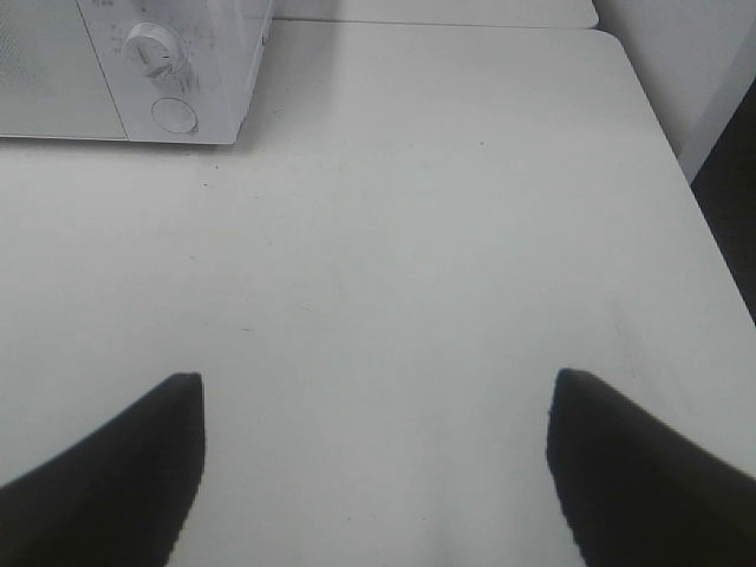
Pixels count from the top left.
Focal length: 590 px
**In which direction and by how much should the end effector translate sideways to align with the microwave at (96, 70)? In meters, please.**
Left by 0.210 meters

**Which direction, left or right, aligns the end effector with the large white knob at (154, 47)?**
Left

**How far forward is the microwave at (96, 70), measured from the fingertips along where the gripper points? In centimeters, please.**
38.5 centimeters

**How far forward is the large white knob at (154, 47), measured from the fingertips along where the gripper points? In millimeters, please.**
355 millimeters

